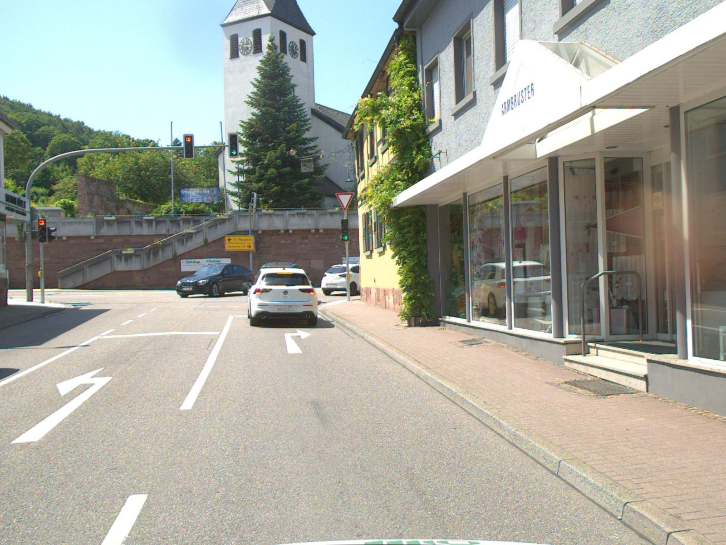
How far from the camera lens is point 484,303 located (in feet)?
48.5

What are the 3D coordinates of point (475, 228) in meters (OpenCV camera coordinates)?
(2.18, -0.82, 14.09)

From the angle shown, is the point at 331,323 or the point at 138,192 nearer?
the point at 331,323

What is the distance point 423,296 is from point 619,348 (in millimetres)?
7482

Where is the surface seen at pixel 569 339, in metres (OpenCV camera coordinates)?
(2.83, 0.87, 9.98)

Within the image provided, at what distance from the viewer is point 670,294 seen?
9.56 metres

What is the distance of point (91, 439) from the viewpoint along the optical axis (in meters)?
6.57

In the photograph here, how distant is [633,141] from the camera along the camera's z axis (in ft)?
30.0

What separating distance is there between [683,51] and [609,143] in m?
4.02

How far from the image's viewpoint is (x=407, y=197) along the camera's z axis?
15.1 m

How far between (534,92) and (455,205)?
8283 millimetres

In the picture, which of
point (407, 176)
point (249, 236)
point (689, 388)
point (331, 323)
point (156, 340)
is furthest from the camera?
point (249, 236)

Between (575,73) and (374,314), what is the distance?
45.9 feet

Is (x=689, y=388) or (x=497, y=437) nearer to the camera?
(x=497, y=437)

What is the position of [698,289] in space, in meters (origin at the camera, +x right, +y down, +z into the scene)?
(3.53, 0.17, 7.60)

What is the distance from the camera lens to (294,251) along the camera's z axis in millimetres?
53833

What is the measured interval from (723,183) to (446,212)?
9233 millimetres

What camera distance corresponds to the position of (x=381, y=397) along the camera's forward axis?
8.70 metres

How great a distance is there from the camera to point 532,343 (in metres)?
11.0

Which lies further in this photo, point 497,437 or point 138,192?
point 138,192

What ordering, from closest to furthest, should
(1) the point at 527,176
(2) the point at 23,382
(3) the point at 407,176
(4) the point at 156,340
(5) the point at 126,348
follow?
(2) the point at 23,382 < (1) the point at 527,176 < (5) the point at 126,348 < (4) the point at 156,340 < (3) the point at 407,176

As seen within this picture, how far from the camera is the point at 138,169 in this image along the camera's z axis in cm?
7184

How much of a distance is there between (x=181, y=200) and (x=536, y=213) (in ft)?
163
